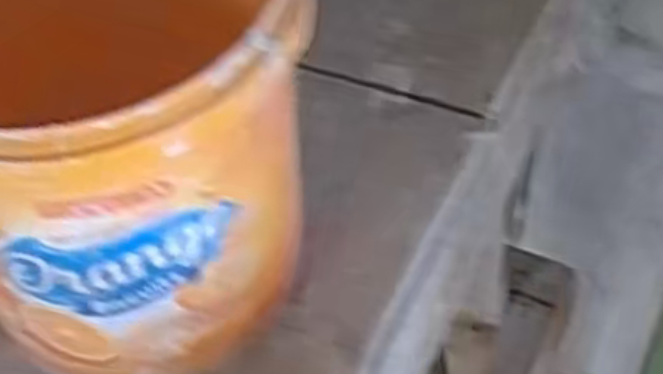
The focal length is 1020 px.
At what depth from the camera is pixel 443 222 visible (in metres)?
0.494

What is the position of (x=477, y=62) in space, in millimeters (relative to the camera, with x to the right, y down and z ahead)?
(78, -67, 545)

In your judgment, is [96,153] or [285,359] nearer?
[96,153]

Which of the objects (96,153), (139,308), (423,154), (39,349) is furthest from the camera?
(423,154)

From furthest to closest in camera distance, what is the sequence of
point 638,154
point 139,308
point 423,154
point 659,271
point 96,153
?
point 659,271
point 638,154
point 423,154
point 139,308
point 96,153

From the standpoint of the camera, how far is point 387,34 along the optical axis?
570mm

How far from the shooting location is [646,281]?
3.323 feet

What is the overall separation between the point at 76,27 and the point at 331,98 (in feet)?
0.498

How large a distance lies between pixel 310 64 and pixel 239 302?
0.175 meters

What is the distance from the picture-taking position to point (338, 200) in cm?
49.1

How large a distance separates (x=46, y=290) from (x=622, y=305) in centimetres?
78.5

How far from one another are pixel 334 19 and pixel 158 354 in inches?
9.36

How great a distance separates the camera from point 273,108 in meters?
0.369

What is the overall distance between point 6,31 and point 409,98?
0.215 metres

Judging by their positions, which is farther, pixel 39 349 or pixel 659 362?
pixel 659 362

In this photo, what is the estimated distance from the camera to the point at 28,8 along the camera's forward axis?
0.425 meters

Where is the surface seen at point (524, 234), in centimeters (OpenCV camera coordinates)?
(19.3, 4.6, 103.0)

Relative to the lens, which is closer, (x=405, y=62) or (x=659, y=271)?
(x=405, y=62)

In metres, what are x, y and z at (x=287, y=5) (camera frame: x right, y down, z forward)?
(-0.015, -0.063, 0.351)

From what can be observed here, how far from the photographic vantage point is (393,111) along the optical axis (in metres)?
0.537

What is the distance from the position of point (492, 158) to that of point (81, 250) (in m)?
0.251

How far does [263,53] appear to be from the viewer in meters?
0.335

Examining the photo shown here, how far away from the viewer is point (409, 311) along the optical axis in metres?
0.473
